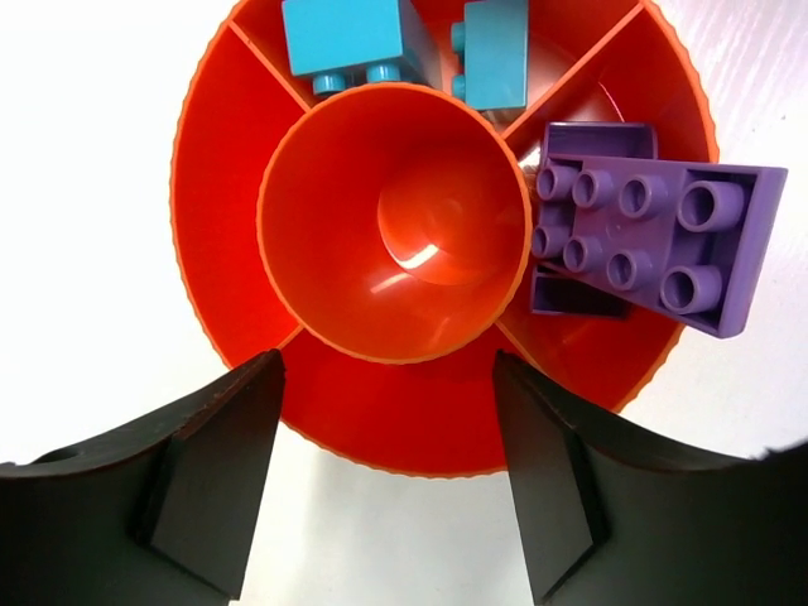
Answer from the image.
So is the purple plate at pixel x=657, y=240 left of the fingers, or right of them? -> right
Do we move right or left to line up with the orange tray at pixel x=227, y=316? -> left
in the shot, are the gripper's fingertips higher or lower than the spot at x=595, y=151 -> Lower.
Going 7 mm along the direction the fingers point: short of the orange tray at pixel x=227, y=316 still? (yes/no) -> Yes.
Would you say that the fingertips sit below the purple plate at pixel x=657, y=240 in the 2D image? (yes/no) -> Yes.
